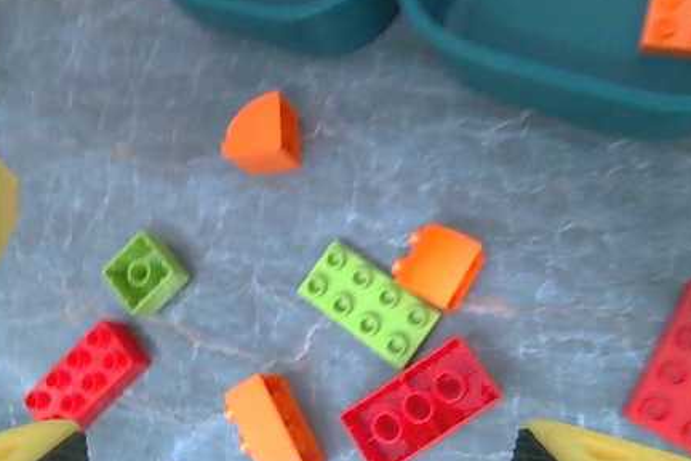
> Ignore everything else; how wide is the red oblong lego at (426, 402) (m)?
It's about 0.031 metres across.
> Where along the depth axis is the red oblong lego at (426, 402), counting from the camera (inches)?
It's about 10.7 inches away.
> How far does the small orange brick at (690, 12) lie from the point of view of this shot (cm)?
About 28.0 centimetres.
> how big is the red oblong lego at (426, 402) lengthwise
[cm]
About 6.4 centimetres, I think.
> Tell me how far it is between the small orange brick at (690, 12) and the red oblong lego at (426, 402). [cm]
About 21.2 centimetres, straight-line.
